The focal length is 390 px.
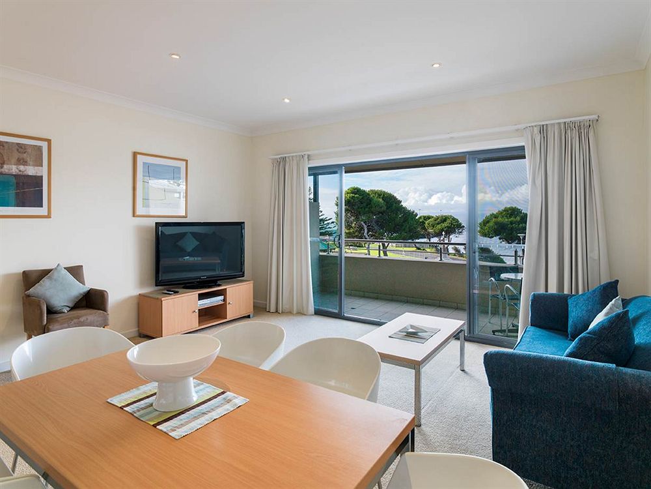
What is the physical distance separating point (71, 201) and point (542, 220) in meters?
4.58

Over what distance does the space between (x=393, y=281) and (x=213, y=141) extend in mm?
3526

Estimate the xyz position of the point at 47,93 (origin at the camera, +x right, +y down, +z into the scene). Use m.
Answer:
(-2.62, -1.42, 3.66)

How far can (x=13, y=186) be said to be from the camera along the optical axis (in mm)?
3469

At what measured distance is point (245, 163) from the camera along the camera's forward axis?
580 cm

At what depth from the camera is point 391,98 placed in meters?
4.26

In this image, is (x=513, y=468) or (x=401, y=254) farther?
(x=401, y=254)

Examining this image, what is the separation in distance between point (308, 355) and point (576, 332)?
2080 millimetres

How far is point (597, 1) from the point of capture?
2412 millimetres

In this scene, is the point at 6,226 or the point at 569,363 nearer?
the point at 569,363

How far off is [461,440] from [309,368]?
113cm

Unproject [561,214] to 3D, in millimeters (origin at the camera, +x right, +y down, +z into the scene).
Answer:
(2185, -274, 3596)

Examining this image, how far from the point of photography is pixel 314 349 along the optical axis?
1.94 metres

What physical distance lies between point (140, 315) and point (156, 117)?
233cm

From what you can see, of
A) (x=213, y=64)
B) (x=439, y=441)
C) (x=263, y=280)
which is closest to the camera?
(x=439, y=441)

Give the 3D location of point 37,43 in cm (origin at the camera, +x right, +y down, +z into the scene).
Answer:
(-217, -151, 292)

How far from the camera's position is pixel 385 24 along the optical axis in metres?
2.67

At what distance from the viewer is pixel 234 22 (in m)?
2.65

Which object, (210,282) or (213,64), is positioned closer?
(213,64)

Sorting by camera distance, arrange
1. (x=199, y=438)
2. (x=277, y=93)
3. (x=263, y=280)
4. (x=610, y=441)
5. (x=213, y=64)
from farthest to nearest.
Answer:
(x=263, y=280), (x=277, y=93), (x=213, y=64), (x=610, y=441), (x=199, y=438)

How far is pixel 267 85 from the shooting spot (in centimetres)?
385

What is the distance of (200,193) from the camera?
5.13 metres

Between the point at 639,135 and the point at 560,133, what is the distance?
22.7 inches
